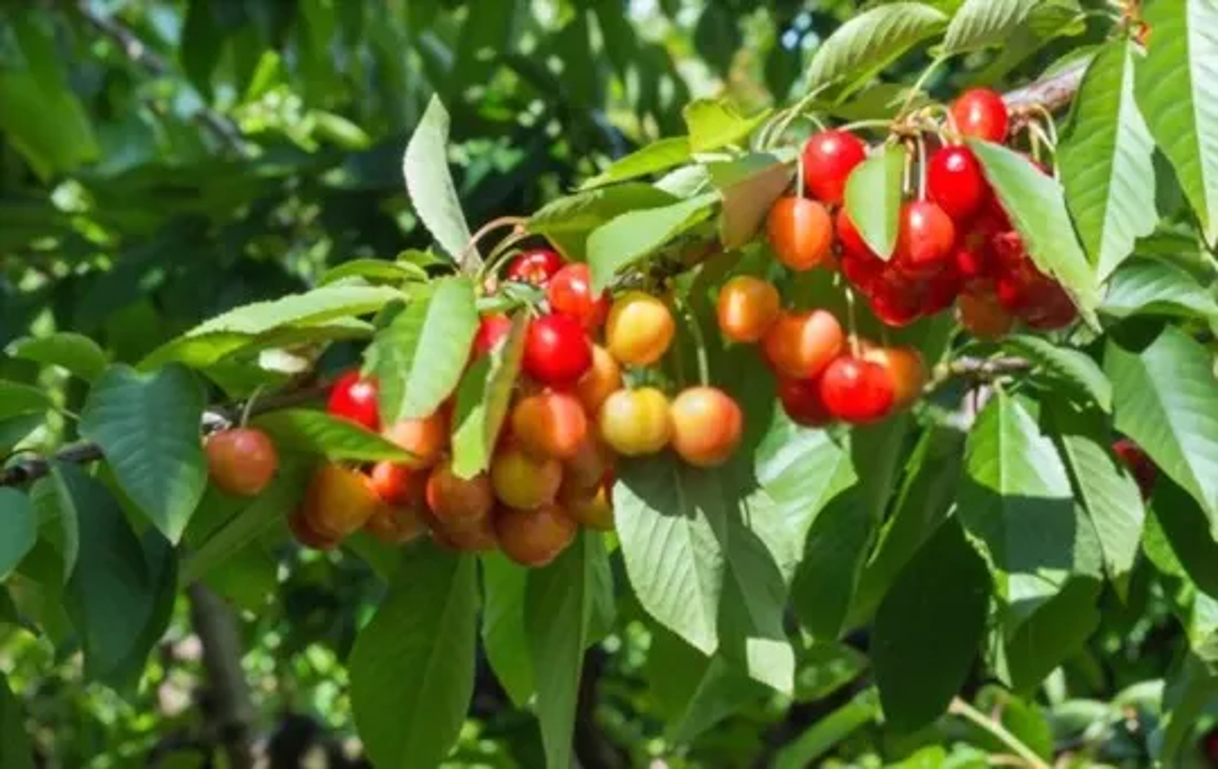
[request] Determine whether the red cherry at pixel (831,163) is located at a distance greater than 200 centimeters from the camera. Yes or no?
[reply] No.
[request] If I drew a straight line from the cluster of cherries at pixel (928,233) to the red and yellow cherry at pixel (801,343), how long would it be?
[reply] Just about 6 centimeters.
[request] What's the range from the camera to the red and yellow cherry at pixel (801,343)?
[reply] It's 94 centimeters away.
